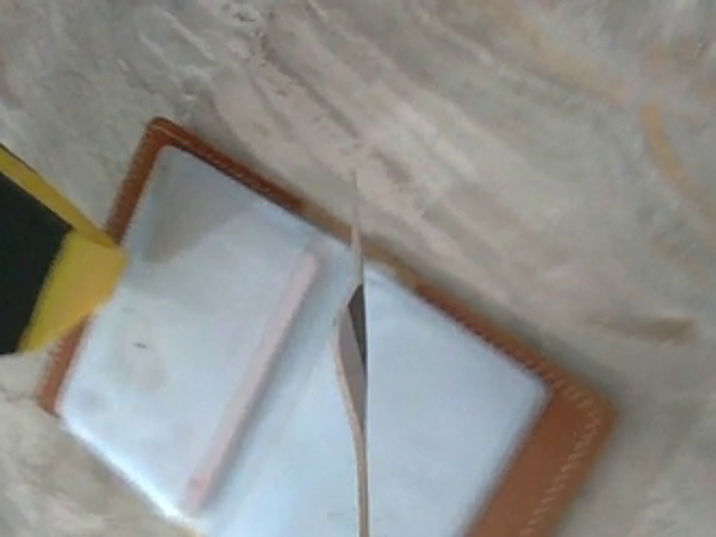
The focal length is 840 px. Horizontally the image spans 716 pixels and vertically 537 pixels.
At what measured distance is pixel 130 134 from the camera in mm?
267

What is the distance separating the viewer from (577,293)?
0.195 meters

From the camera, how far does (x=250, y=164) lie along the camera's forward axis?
0.243 m

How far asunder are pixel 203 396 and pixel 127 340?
0.033m

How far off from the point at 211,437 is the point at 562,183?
0.116 metres

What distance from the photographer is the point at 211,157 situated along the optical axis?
0.248 metres

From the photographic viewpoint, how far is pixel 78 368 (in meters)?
0.261

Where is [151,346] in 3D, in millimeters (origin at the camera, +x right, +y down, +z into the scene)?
(-60, 23, 246)

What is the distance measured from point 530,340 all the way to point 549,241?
24 mm

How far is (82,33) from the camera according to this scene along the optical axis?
279 mm

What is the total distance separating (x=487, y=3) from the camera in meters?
0.209

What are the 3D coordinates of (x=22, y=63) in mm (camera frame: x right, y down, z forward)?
(-118, -72, 294)

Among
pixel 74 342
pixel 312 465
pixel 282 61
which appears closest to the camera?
pixel 312 465

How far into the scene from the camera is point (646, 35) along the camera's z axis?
189 mm

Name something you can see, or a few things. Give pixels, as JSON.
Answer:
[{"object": "thin card", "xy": [355, 400]}]

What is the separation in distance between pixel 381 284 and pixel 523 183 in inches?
1.71

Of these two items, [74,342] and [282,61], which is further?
[74,342]

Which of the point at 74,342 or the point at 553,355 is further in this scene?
the point at 74,342
